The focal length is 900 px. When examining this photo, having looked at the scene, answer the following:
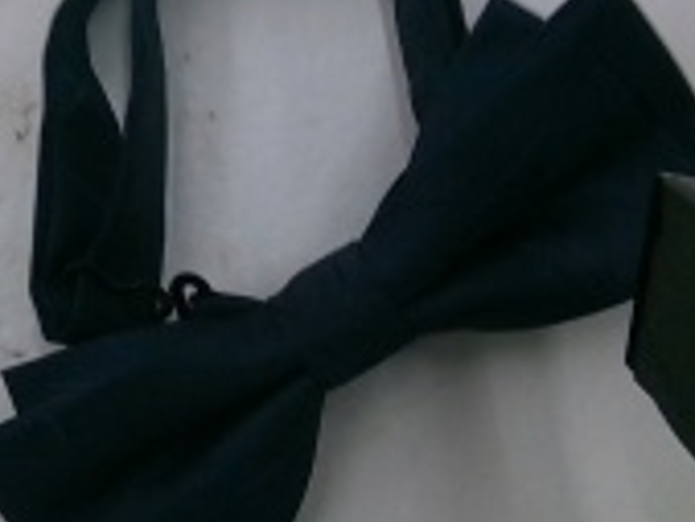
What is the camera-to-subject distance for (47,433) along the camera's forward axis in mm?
132

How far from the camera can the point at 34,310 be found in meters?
0.15

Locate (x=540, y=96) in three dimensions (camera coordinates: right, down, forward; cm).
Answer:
(2.7, -2.4, 13.2)

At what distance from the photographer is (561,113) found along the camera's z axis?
0.13 metres

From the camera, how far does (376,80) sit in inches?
6.27

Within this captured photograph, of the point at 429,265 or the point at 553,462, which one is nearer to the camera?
the point at 429,265

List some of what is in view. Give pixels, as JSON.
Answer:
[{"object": "navy bow tie", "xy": [372, 302]}]

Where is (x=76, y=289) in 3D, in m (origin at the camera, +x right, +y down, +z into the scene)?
(-0.043, 0.005, 0.139)

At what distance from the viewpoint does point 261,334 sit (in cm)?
13.5

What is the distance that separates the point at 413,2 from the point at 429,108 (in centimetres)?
2.8

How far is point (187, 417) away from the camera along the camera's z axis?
136mm

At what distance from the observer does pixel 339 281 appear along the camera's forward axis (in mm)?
136

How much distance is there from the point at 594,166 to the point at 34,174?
0.09m

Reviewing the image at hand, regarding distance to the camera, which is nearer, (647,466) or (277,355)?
(277,355)

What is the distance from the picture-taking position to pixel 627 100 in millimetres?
124

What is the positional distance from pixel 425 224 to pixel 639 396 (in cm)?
5.1

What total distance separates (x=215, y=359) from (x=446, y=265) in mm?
37
